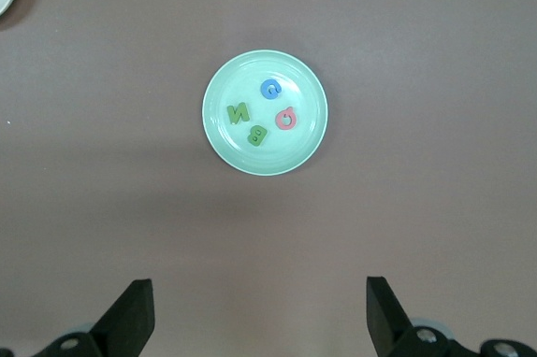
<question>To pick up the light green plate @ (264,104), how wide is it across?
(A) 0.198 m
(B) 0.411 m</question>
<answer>A</answer>
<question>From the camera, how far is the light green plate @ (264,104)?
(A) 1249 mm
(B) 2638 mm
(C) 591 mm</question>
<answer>C</answer>
